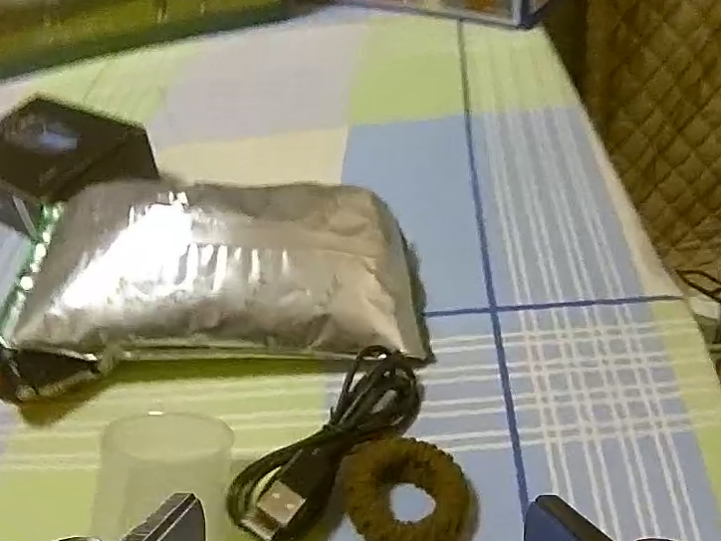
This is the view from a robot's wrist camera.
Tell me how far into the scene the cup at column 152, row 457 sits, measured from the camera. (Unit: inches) I'd say 11.7 in.
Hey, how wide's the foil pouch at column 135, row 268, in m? About 0.080 m across.
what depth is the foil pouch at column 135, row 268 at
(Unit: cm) Roughly 31.8 cm from the viewpoint.
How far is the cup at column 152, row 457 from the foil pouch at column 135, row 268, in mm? I get 83 mm.
